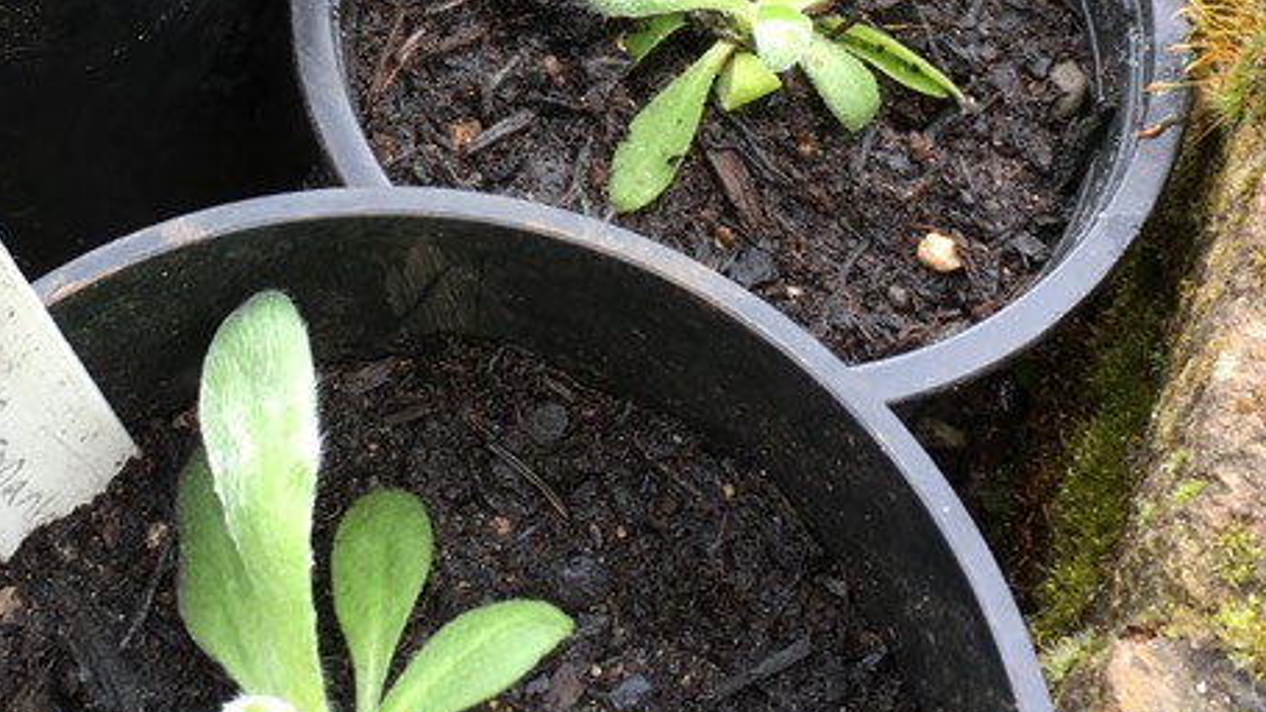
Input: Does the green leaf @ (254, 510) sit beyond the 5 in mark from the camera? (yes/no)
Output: yes
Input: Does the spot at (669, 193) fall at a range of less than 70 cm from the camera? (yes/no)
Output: yes
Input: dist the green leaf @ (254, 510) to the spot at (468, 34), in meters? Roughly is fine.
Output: 0.11
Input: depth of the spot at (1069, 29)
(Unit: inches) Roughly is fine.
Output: 16
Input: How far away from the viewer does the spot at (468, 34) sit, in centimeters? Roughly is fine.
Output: 40
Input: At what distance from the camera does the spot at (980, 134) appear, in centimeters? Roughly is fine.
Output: 39
